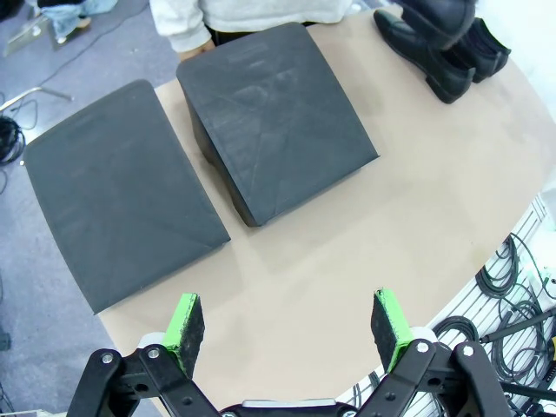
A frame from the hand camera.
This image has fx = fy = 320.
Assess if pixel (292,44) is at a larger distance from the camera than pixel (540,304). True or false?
false

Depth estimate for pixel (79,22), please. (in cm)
~154.0 cm

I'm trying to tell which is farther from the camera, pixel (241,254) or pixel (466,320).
pixel (466,320)

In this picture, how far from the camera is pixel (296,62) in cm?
~42.4 cm

